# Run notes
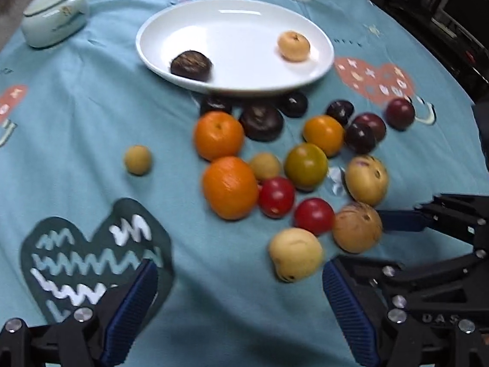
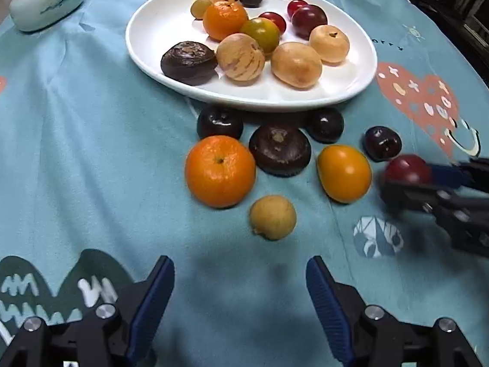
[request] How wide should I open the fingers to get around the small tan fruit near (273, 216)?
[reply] 2.9 cm
